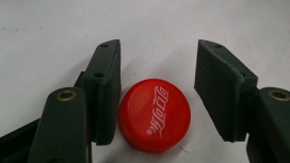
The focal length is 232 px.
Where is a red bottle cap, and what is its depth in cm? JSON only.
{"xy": [155, 114], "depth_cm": 9.4}
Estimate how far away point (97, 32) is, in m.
0.122
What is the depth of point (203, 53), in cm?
9.6
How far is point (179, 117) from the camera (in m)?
0.095
